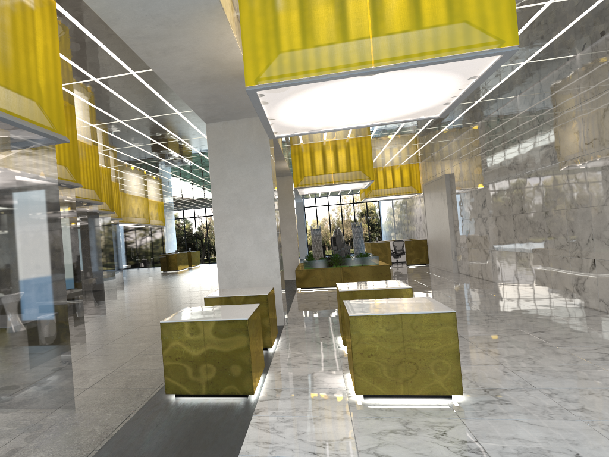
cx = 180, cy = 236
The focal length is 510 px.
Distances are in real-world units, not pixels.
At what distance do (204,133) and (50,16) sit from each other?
33.3 feet

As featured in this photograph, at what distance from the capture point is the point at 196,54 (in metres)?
8.40

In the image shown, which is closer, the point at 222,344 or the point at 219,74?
the point at 222,344

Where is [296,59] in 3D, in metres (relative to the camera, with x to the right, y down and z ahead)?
(1.43, -2.19, 6.27)

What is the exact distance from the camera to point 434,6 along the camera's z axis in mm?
5872

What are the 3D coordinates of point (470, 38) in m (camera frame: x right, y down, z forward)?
(3.30, -2.24, 5.77)

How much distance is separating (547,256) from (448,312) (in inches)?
403

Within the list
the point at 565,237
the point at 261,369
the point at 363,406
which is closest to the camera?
the point at 363,406

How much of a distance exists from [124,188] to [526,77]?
2154 cm

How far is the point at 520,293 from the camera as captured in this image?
15.3 meters

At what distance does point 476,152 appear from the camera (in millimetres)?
19286

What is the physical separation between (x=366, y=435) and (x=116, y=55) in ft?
24.9

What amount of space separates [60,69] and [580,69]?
1175 centimetres

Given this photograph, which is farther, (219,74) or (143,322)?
(143,322)

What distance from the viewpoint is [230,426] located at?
20.2ft

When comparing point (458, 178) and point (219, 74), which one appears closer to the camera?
point (219, 74)

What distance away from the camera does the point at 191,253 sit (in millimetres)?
47964

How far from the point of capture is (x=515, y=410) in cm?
596

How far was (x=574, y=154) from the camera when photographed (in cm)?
1218

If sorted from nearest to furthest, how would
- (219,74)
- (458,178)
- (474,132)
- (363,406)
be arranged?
(363,406)
(219,74)
(474,132)
(458,178)

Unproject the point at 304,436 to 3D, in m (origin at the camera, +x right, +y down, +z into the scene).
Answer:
(1.38, 2.24, 5.68)

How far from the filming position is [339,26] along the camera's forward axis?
6142 mm

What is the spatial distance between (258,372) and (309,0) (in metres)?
5.16
